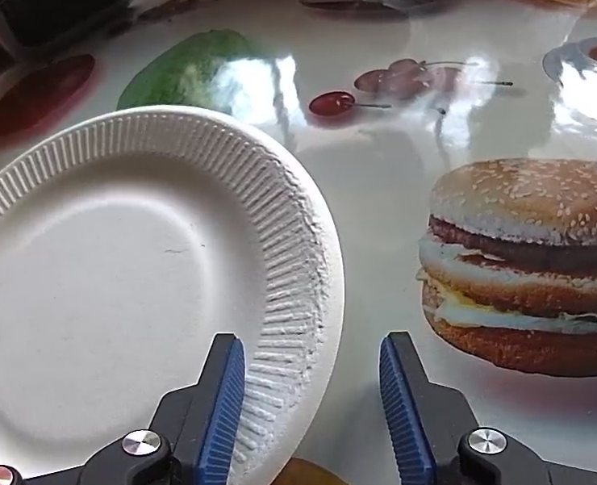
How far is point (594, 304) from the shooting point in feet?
0.41

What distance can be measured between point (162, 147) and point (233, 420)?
0.381ft

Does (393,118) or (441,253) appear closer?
(441,253)

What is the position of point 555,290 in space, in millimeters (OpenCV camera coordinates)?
(75, 15, 132)

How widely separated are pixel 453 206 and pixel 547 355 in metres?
0.06

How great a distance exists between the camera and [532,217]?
0.489 feet

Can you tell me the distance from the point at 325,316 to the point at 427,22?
0.18 meters

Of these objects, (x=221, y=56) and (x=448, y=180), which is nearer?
(x=448, y=180)

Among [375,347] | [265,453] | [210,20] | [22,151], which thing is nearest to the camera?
[265,453]

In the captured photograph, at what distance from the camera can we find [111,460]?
0.07 metres

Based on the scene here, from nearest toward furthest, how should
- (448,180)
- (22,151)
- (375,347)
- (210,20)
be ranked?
(375,347) → (448,180) → (22,151) → (210,20)

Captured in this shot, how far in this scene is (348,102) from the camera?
0.20 m

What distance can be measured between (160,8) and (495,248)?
0.954 feet

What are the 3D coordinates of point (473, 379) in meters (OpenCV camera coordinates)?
(0.046, 0.037, 0.123)

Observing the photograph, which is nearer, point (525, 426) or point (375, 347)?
point (525, 426)

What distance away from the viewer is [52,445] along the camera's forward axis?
5.04 inches

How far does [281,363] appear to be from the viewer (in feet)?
0.41

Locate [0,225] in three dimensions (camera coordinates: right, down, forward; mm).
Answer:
(-126, -6, 183)

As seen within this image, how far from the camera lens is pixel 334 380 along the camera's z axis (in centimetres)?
13.2

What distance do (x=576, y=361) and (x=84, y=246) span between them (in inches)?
6.63

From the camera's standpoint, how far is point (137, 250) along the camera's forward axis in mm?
167

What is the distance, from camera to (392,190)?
16.8 centimetres
